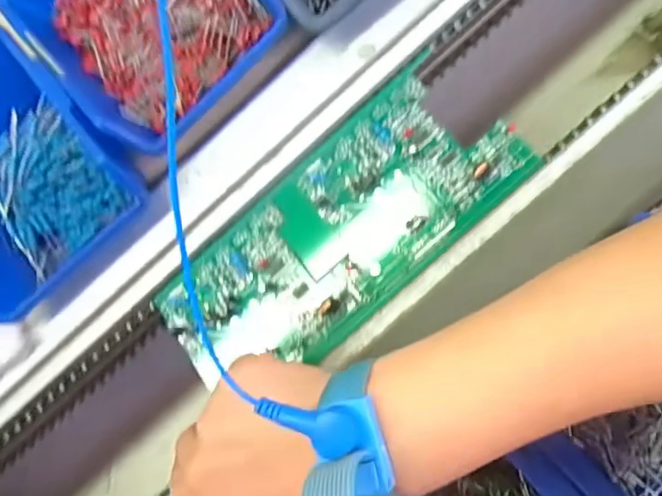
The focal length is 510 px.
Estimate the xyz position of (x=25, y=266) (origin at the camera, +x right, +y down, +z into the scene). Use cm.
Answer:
(-18.6, 0.9, 35.3)

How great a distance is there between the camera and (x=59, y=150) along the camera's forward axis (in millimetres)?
349

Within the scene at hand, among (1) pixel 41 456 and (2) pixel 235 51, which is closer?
(2) pixel 235 51

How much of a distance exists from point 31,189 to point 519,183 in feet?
1.001

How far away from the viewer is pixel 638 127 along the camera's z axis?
231 millimetres

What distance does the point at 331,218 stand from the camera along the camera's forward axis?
0.966 feet

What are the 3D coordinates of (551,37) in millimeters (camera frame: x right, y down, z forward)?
(174, -166, 371)

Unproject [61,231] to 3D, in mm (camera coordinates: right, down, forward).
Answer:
(-167, -12, 355)

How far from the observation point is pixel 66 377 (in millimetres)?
340

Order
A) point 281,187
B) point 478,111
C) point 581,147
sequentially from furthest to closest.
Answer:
point 478,111 → point 281,187 → point 581,147

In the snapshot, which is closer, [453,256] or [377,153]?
[453,256]

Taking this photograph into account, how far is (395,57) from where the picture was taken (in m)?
0.289

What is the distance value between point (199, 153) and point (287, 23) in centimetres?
9.2

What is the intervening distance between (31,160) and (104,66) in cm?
8.5

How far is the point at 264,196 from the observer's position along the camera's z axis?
12.24 inches

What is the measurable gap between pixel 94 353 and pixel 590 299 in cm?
28.9

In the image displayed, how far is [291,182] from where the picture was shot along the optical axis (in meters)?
0.307

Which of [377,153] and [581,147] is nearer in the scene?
[581,147]

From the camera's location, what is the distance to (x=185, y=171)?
0.316 meters

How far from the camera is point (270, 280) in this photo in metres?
0.299

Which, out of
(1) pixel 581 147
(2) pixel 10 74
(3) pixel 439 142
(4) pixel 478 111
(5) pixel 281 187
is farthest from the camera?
(4) pixel 478 111

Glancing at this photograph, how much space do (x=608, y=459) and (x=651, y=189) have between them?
0.465 feet

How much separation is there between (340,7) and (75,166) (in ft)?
0.646
